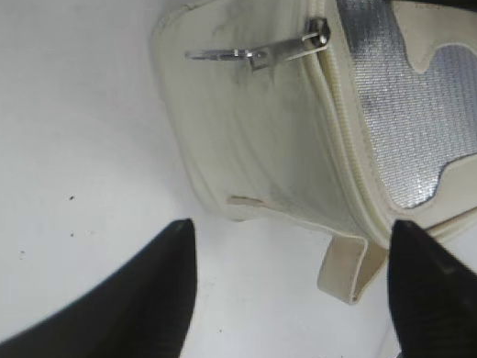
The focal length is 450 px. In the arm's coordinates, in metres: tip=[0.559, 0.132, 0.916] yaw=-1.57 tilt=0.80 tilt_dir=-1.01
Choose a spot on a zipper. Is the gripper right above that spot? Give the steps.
Zipper: pixel (262, 57)
Where the gripper would land: (92, 198)
Error right in the picture ≈ 0.022 m
Error up in the picture ≈ 0.062 m
Picture right, in the arm's axes = (cos(yaw), sin(yaw)) = (cos(-1.57), sin(-1.57)) = (0.001, -1.000)
Picture up, in the arm's axes = (-sin(yaw), cos(yaw)) = (1.000, 0.001)
Move = error right × picture right + error up × picture up = 0.022 × (0.001, -1.000) + 0.062 × (1.000, 0.001) = (0.062, -0.022) m
Target = tip + move = (0.559, 0.132) + (0.062, -0.022) = (0.621, 0.110) m
Length of the move = √(0.062² + (-0.022)²) = 0.066 m
Lined up (within 0.02 m)? 0.066 ≥ 0.02, so no
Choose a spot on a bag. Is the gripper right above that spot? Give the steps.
Bag: pixel (350, 112)
Where the gripper would land: (92, 198)
Error right in the picture ≈ 0.040 m
Error up in the picture ≈ 0.042 m
Picture right, in the arm's axes = (cos(yaw), sin(yaw)) = (cos(-1.57), sin(-1.57)) = (0.001, -1.000)
Picture up, in the arm's axes = (-sin(yaw), cos(yaw)) = (1.000, 0.001)
Move = error right × picture right + error up × picture up = 0.040 × (0.001, -1.000) + 0.042 × (1.000, 0.001) = (0.042, -0.040) m
Target = tip + move = (0.559, 0.132) + (0.042, -0.040) = (0.601, 0.092) m
Length of the move = √(0.042² + (-0.040)²) = 0.058 m
Lined up (within 0.02 m)? 0.058 ≥ 0.02, so no
